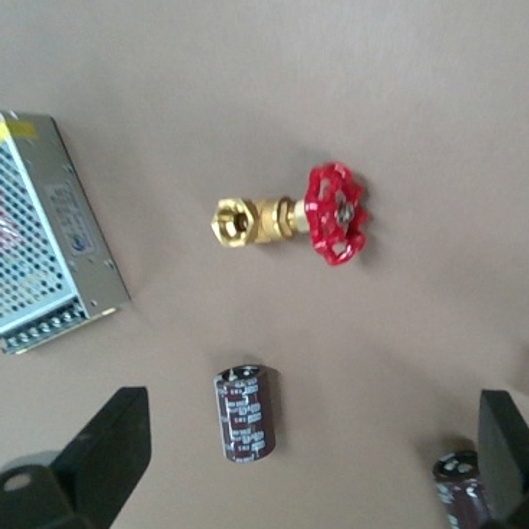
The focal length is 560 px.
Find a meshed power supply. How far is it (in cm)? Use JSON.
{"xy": [5, 232], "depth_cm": 32.4}
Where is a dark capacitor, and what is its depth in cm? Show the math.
Pixel: (244, 411)
Edges: (239, 367), (251, 461)
Size in pixels = sqrt((251 - 239)^2 + (461 - 367)^2) = 95 px
Physical size ≈ 5.2 cm
Distance from the camera = focal length * physical size / size in pixels = 560 * 5.2 / 95 = 30.7 cm
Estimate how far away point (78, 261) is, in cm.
32.3
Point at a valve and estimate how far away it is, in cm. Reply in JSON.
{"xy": [301, 225], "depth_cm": 28.4}
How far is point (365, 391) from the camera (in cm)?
31.5
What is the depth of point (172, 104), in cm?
32.8
